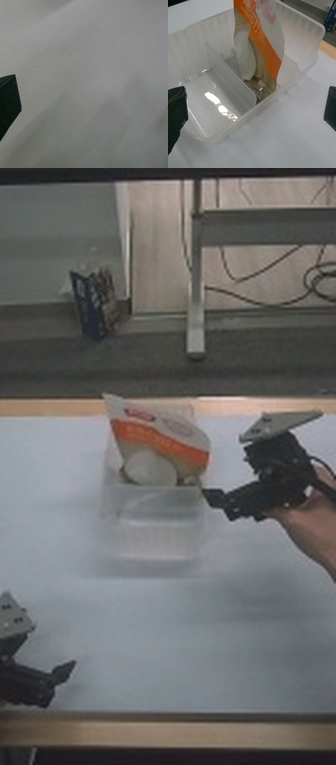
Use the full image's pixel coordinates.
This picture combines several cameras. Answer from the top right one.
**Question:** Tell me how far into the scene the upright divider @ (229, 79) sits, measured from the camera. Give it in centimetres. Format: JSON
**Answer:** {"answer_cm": 23.1}

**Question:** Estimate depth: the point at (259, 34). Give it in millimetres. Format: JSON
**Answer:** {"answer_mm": 170}

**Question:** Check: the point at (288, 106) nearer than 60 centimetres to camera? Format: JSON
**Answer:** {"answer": true}

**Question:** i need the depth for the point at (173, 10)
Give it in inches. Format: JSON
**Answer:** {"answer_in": 15.5}

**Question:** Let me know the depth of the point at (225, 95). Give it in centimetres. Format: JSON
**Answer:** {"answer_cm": 25.4}

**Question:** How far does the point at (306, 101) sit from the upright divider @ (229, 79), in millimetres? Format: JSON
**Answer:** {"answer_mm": 133}

